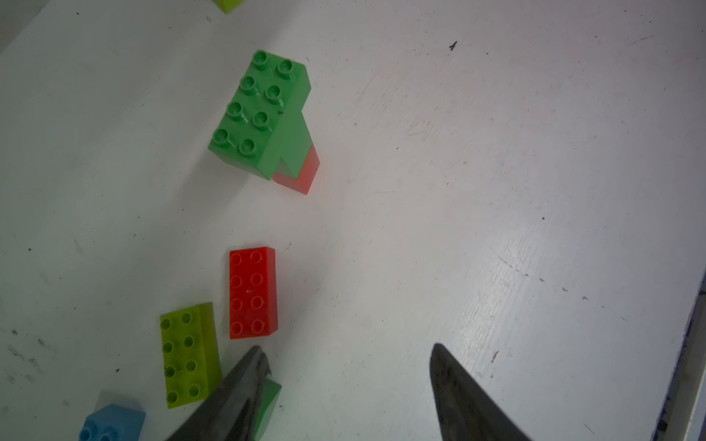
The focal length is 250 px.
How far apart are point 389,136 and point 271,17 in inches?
7.17

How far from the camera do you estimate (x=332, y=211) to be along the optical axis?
0.735ft

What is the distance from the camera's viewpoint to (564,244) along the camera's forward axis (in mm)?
209

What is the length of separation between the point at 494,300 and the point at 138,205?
12.89 inches

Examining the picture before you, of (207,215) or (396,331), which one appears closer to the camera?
(396,331)

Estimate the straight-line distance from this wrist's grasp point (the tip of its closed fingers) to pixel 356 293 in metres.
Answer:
0.12

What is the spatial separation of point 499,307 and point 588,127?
0.18m

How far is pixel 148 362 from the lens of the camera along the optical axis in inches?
8.13

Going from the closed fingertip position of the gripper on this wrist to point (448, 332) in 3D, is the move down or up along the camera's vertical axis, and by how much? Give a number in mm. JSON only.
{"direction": "down", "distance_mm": 37}

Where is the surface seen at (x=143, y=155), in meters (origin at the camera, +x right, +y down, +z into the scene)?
(-0.203, -0.057, 0.244)

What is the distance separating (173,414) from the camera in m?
0.20

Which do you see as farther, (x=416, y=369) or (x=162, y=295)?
(x=162, y=295)

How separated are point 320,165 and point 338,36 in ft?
0.44

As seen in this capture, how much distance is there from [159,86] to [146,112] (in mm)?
30

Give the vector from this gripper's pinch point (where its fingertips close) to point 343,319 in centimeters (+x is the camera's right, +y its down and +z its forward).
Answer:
(-0.5, 2.9, 11.1)

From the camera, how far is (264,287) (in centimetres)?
19.5

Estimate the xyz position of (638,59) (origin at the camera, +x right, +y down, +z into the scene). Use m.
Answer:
(0.280, -0.143, 0.240)

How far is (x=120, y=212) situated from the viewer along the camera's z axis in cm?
23.3

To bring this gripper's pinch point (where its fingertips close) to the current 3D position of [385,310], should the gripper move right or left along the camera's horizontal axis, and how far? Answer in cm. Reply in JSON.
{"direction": "right", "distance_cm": 3.0}

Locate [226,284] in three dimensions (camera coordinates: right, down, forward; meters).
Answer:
(-0.107, 0.055, 0.216)

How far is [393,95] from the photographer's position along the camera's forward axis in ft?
0.80

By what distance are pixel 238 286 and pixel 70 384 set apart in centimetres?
16.7

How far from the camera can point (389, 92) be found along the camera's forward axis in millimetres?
245

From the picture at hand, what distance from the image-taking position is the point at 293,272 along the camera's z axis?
0.21 metres

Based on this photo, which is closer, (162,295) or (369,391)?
(369,391)
